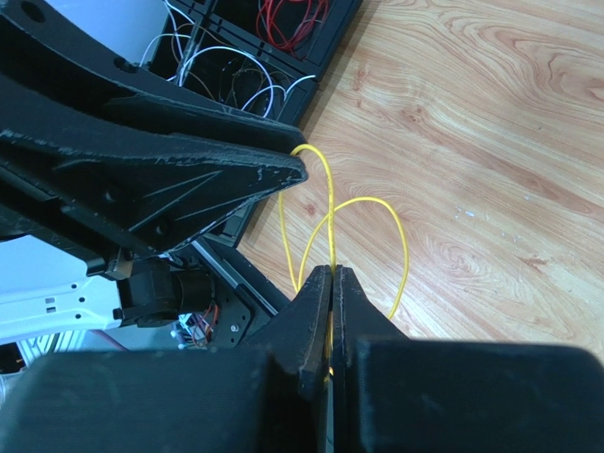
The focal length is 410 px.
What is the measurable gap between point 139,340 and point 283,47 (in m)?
0.543

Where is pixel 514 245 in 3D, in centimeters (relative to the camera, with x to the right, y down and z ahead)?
(20.1, 1.7, 36.7)

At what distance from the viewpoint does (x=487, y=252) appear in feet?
1.253

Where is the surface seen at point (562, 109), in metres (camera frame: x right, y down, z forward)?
(0.235, -0.105, 0.346)

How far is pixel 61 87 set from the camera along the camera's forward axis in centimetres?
15.6

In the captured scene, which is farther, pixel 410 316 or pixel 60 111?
pixel 410 316

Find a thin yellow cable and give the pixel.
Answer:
(331, 226)

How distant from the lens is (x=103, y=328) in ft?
1.574

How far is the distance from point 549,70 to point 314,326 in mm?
387

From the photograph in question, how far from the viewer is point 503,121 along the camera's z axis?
37.7 cm

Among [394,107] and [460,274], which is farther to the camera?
[394,107]

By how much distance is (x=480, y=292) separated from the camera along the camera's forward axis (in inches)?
15.15

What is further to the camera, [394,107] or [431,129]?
[394,107]

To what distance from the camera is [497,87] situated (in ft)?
1.252

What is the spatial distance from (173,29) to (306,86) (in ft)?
1.044

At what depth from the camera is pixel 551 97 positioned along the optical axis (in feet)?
1.153

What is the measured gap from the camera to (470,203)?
0.393m

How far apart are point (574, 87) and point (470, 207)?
0.458 ft
